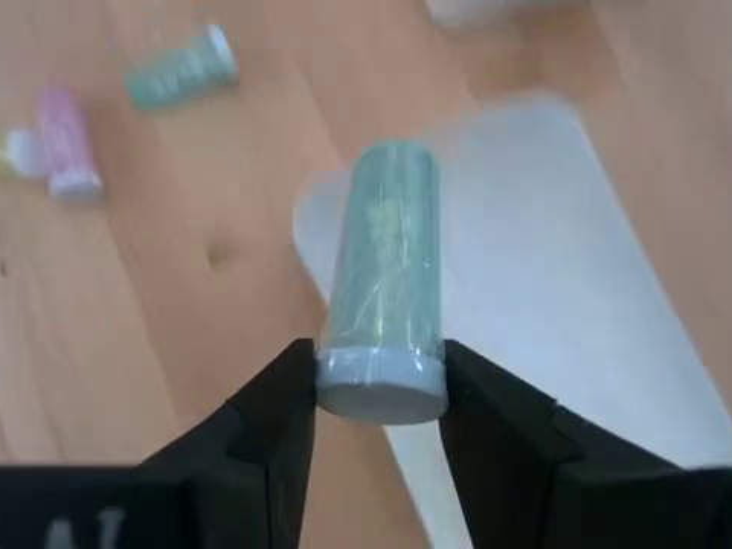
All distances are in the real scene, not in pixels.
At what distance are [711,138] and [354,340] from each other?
0.327 m

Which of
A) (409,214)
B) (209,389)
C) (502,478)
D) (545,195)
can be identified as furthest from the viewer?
(545,195)

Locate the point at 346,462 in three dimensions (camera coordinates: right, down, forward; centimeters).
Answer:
(-1.1, 10.5, 27.6)

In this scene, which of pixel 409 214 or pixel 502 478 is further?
pixel 409 214

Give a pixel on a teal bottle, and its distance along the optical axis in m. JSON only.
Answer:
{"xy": [382, 275], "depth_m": 0.099}

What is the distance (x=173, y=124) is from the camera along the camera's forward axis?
11.27 inches

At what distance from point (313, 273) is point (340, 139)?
0.082 metres

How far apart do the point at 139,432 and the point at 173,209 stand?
0.415 ft

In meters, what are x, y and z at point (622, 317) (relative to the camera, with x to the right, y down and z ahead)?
(0.150, 0.025, 0.300)

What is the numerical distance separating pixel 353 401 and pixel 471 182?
9.00 inches

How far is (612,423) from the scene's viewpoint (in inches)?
11.55

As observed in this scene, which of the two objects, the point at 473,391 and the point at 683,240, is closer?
the point at 473,391

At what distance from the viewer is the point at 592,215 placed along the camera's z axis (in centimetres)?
30.5

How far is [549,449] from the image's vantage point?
64mm

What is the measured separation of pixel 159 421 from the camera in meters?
0.269

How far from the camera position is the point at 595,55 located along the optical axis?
31.6 centimetres

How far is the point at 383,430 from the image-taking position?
28.0 cm

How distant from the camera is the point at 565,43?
315 mm
